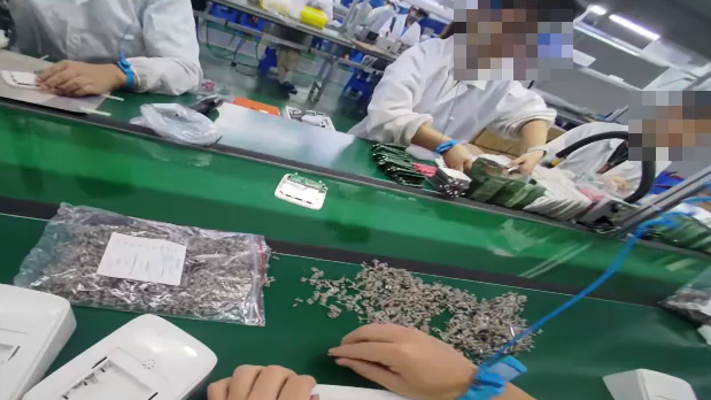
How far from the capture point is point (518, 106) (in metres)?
1.341

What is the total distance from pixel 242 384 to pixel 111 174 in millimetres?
1175

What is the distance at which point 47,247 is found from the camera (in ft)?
1.023

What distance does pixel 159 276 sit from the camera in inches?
13.04

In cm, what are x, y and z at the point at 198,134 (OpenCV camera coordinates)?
(-29.3, -15.9, 69.1)

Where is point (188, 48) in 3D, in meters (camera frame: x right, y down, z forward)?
(-0.417, -0.478, 0.974)

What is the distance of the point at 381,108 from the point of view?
1.157 meters

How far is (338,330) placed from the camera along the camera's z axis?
16.10 inches

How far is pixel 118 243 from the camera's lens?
33.7 centimetres

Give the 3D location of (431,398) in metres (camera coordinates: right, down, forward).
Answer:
(0.070, 0.225, 0.289)

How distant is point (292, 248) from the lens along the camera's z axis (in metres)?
0.546

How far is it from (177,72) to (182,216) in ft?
1.898

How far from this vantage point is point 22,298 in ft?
0.736

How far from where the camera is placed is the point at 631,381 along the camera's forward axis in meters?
0.524
